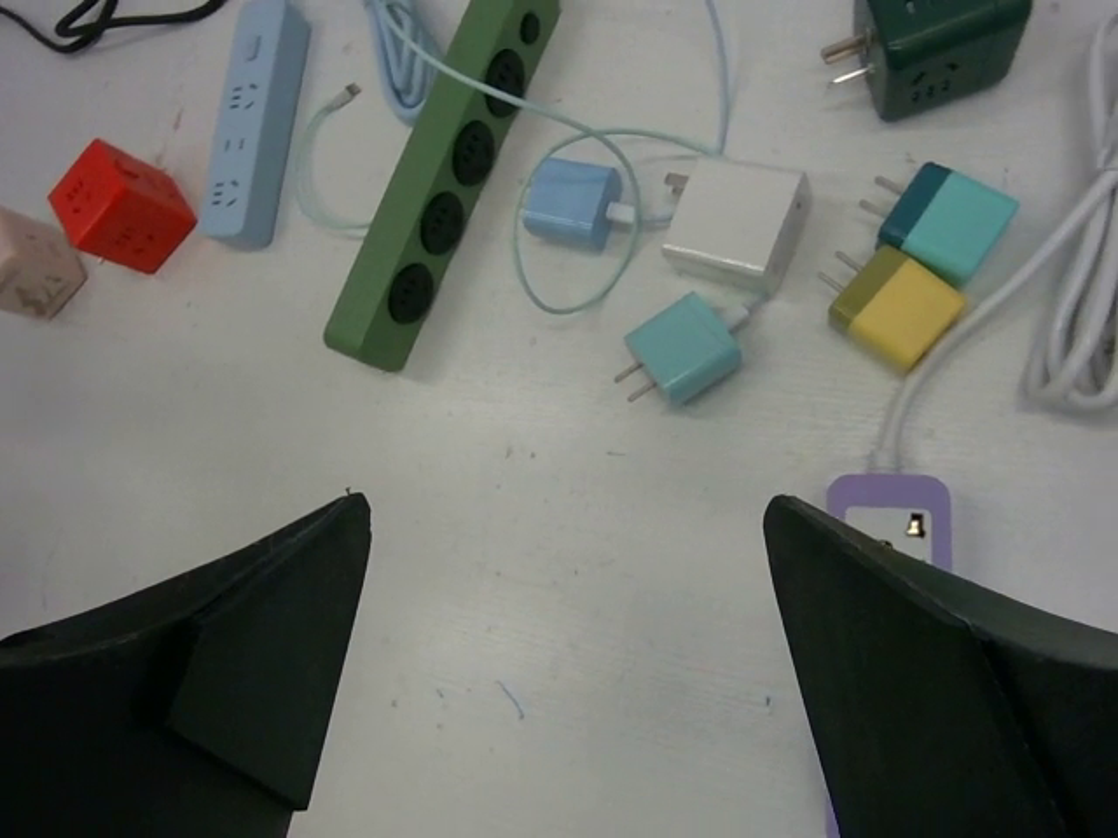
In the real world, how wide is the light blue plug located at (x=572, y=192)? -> 4.4 cm
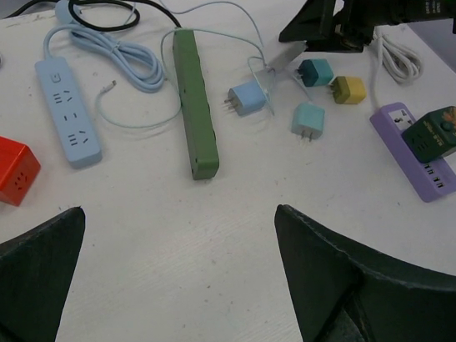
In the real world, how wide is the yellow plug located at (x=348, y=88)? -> 5.1 cm
